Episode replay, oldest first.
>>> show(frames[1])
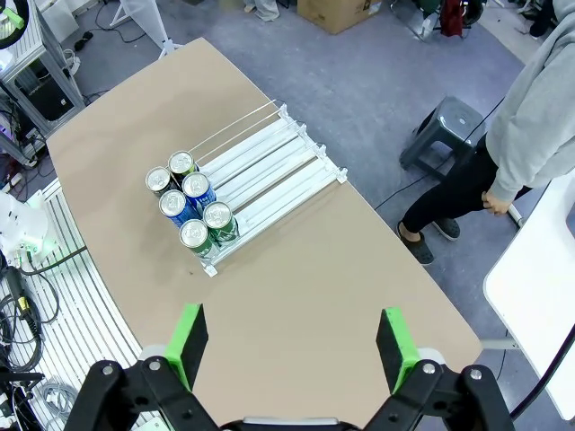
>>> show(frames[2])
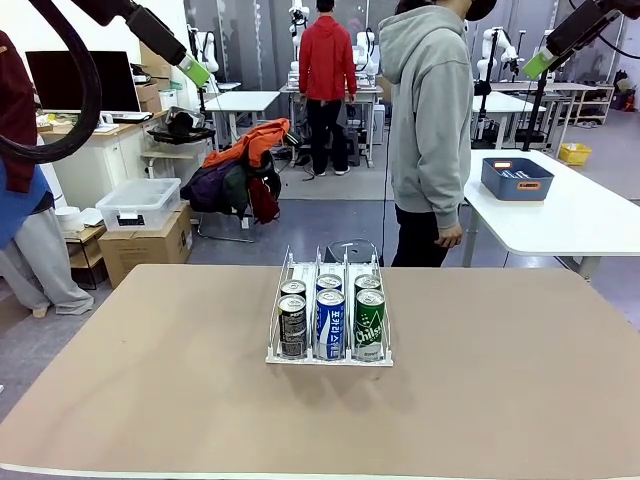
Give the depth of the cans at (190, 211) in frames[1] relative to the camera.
About 603 mm

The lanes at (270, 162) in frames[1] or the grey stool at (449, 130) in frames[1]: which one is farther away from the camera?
The grey stool

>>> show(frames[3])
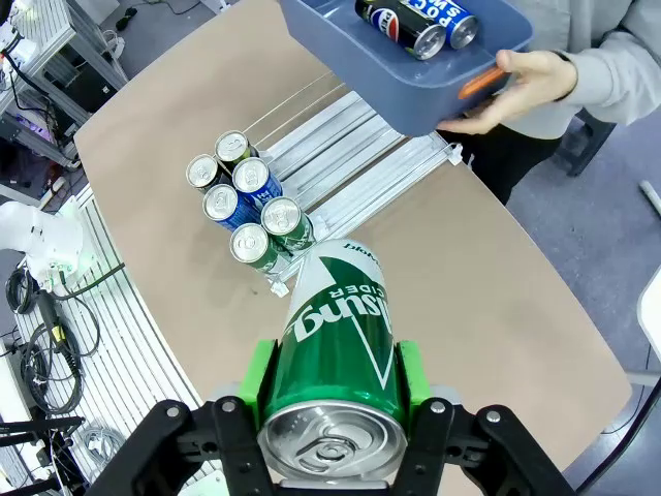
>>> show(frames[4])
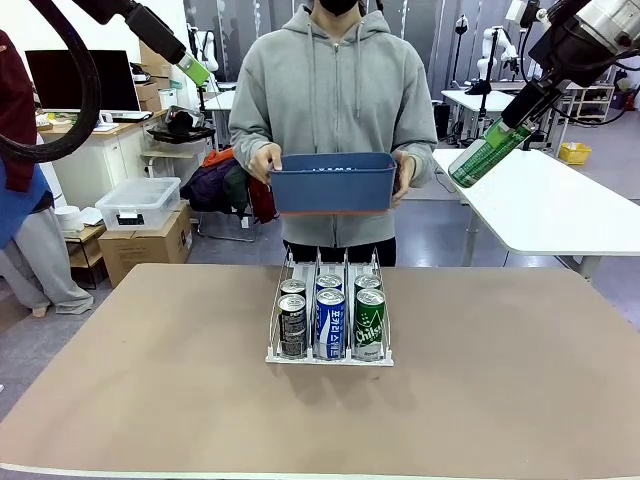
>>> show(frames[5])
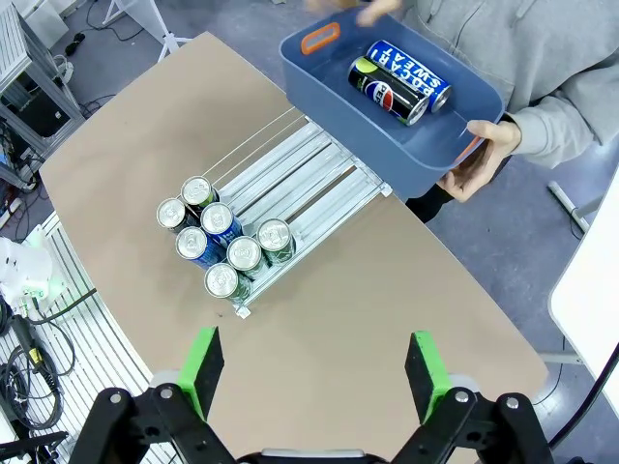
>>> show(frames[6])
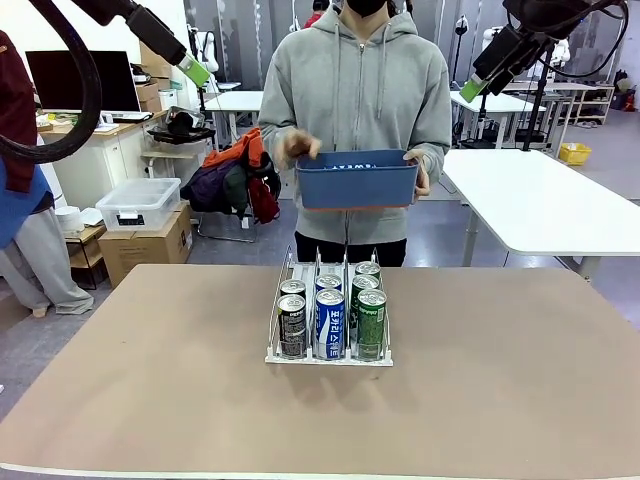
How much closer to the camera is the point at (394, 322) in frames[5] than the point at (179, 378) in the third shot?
101 mm

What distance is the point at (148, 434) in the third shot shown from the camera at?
About 86 mm

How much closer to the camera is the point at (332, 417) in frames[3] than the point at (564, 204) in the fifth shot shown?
1518 mm

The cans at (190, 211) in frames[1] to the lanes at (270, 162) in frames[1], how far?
About 239 mm

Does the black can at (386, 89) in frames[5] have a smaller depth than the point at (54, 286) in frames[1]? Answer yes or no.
Yes

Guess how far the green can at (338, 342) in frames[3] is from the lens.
About 115 mm

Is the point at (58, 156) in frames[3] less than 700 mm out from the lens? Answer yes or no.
No

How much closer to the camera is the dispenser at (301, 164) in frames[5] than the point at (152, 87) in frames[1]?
133 mm

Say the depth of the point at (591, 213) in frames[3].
About 1417 mm

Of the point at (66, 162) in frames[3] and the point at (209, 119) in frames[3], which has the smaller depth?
The point at (209, 119) in frames[3]

